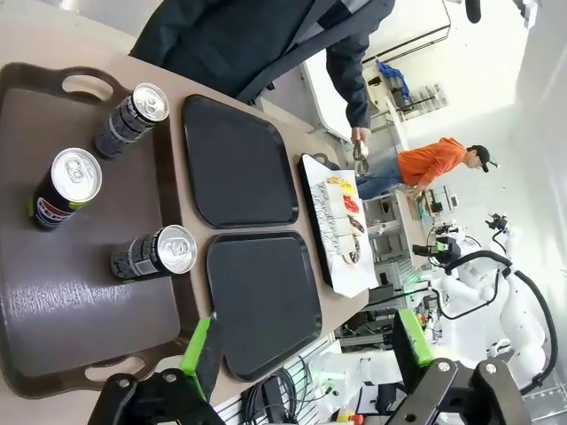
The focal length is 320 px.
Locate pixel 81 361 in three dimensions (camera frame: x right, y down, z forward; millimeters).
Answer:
(-232, 167, 292)

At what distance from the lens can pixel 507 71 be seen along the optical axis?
239.2 centimetres

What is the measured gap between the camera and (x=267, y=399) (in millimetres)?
714

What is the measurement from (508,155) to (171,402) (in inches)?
143.63

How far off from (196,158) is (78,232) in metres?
0.259

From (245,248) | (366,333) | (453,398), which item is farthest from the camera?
(366,333)

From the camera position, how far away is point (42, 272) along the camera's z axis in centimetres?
28.4

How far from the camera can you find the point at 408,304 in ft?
6.487

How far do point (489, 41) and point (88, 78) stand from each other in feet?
10.968

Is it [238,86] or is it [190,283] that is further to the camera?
[238,86]

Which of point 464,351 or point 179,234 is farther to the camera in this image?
point 464,351

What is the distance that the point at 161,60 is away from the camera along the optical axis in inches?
23.00

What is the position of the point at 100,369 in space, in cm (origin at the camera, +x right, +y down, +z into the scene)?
(-21.6, 18.1, 30.6)

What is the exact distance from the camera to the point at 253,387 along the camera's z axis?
68.8 cm

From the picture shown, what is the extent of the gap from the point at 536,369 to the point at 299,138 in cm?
92.8

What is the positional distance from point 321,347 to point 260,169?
0.612 meters

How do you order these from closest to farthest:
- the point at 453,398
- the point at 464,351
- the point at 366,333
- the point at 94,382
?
the point at 453,398, the point at 94,382, the point at 464,351, the point at 366,333

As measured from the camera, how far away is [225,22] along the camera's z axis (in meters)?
0.569

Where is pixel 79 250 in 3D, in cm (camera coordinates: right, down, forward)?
(-24.5, 4.0, 33.1)

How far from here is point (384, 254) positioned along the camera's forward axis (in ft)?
7.314

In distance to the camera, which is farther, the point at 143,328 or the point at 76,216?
the point at 143,328

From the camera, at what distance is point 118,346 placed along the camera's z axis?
338mm

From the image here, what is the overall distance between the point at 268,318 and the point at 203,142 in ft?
1.160
